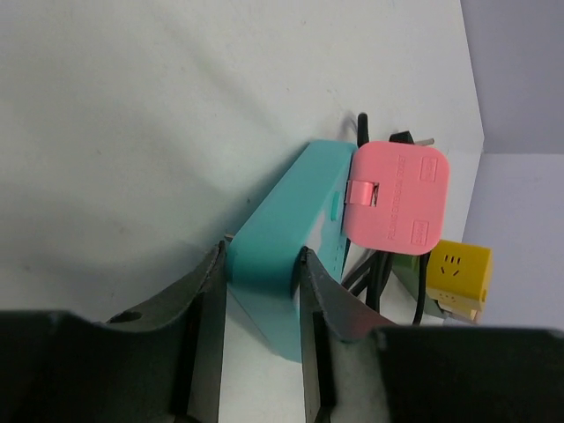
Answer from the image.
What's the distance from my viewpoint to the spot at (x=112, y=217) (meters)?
Approximately 0.14 m.
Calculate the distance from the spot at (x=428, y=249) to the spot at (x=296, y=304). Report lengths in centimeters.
Approximately 14 cm.
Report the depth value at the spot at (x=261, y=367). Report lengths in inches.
Approximately 9 in.
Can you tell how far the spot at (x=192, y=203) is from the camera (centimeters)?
Approximately 17 cm.
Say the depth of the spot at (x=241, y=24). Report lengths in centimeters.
Approximately 18 cm.
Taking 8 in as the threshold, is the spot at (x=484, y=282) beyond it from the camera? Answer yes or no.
Yes.
